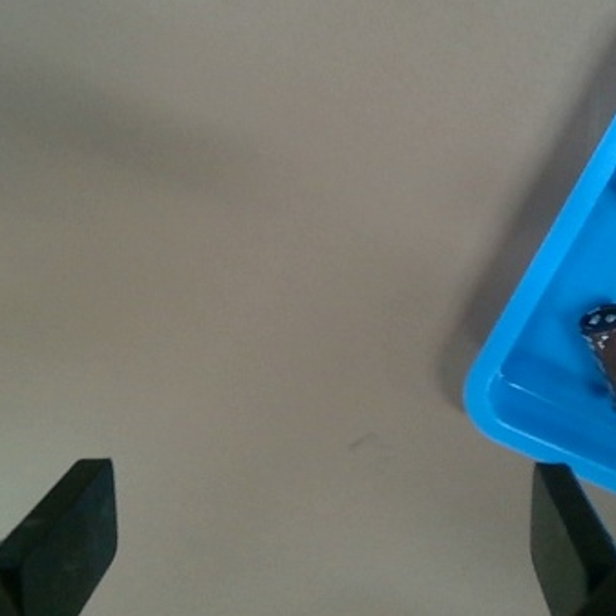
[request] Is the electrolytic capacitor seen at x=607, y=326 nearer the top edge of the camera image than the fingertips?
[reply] Yes
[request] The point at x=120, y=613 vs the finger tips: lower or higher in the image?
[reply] Lower
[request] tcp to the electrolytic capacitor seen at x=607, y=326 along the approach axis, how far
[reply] About 22.7 cm
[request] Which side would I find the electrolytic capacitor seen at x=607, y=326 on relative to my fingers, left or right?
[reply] Right
